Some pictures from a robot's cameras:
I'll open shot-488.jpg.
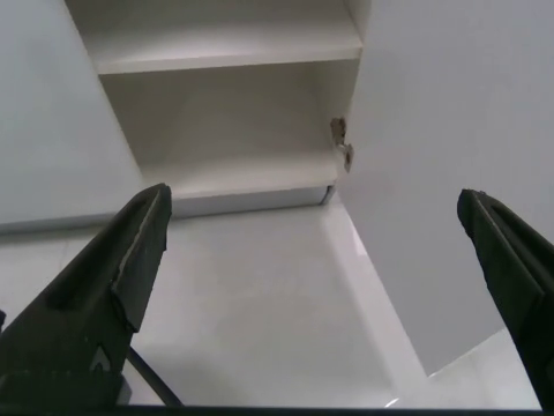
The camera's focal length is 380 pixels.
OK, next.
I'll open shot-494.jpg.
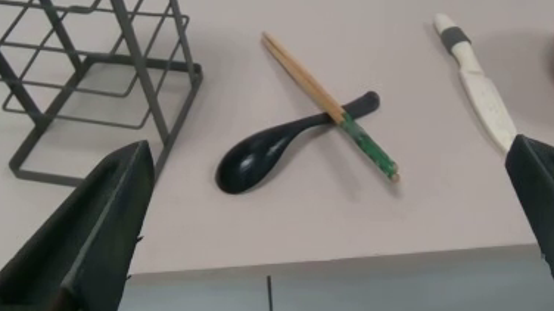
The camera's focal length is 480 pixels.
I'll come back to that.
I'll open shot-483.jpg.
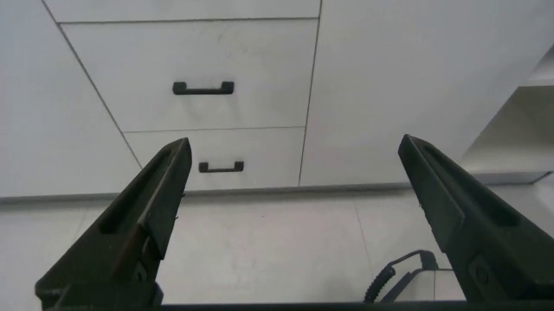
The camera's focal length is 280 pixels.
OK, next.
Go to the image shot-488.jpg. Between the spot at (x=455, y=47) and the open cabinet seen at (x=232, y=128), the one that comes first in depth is the spot at (x=455, y=47).
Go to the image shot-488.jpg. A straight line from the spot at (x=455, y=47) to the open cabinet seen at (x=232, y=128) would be 0.538 meters long.
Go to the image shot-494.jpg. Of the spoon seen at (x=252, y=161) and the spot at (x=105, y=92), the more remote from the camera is the spot at (x=105, y=92).
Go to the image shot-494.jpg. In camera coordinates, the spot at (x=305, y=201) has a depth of 0.375 meters.
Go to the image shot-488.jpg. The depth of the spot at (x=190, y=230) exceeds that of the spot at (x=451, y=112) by 0.424 meters.
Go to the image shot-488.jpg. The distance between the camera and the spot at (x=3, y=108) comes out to 0.551 meters.
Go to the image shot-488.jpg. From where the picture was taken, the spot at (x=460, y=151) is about 0.373 meters away.
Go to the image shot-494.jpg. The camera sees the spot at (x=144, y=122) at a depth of 0.430 meters.
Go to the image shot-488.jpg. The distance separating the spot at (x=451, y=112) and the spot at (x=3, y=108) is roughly 0.599 meters.
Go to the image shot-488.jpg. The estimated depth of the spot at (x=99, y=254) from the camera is 0.087 meters.
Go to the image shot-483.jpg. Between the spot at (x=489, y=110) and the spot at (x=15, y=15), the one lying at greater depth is the spot at (x=489, y=110).
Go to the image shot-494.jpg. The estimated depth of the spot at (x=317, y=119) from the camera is 0.409 meters.
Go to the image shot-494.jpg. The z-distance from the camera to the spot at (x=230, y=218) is 0.364 meters.
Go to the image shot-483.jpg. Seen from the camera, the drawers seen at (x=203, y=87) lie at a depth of 0.515 meters.
